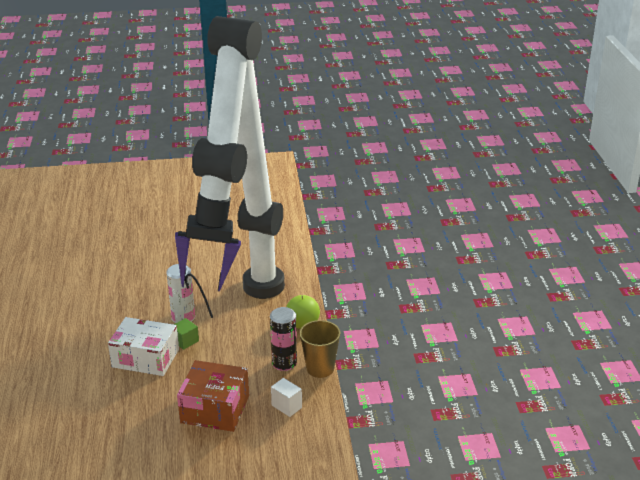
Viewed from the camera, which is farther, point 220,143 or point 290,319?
point 290,319

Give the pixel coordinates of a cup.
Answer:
(320, 347)

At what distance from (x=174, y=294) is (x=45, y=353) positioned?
0.301 meters

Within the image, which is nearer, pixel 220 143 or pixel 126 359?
pixel 220 143

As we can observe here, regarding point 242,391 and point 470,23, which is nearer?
point 242,391

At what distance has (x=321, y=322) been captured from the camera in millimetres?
2037

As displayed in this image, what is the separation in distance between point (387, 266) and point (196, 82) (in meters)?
2.009

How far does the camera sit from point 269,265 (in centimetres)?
223.6

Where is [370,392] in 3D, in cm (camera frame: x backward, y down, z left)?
(-328.3, 51.0, -16.9)

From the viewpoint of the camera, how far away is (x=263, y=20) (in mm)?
6156

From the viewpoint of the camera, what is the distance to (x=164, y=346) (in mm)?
2021

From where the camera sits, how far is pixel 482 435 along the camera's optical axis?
3.112 m

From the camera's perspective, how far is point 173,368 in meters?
2.060

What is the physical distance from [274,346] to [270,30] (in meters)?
4.276

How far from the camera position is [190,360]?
2.081 m

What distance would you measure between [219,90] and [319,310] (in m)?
0.567

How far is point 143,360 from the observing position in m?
2.029

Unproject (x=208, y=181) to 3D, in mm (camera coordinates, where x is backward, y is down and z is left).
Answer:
(-1845, -110, 210)
